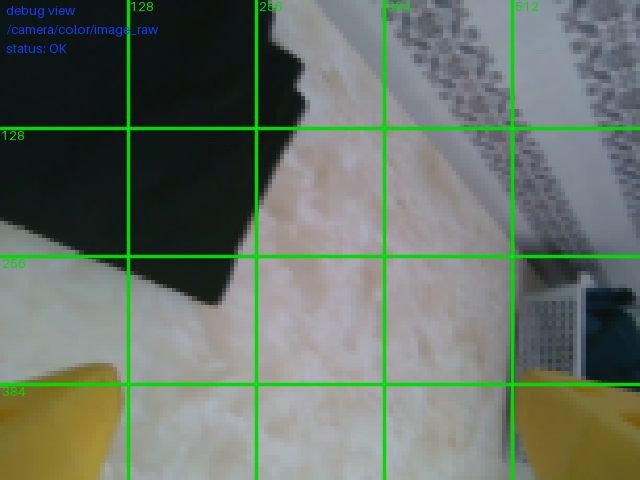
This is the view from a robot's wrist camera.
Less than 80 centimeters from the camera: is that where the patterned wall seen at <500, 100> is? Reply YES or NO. YES
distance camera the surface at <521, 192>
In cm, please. Estimated at 58.1 centimeters.
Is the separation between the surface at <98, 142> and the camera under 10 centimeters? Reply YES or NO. NO
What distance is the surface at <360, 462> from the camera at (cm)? Somewhere near 37.1 centimeters.
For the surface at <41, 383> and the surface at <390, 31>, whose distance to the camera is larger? The surface at <390, 31>.
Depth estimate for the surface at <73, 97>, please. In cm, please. It's about 20.6 centimeters away.
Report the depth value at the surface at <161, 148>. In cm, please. Roughly 22.4 centimeters.
